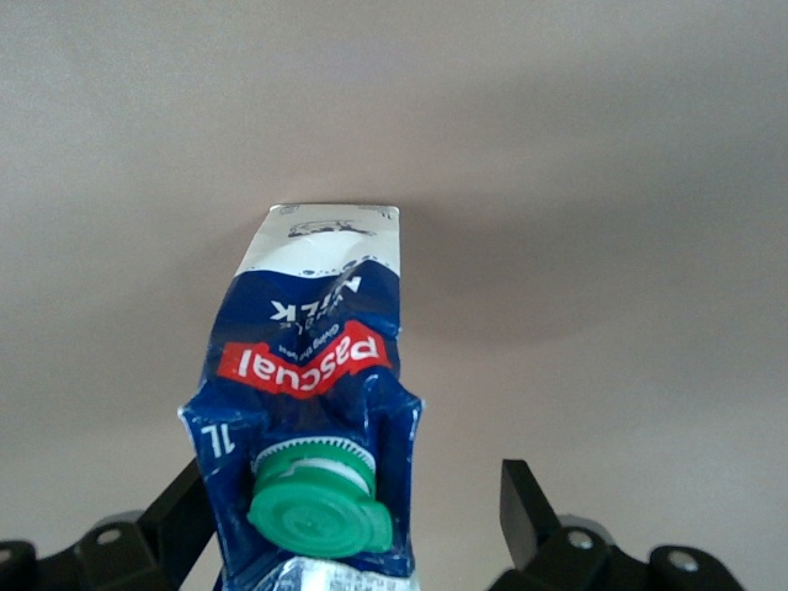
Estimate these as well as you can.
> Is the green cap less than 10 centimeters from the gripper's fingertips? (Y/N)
Y
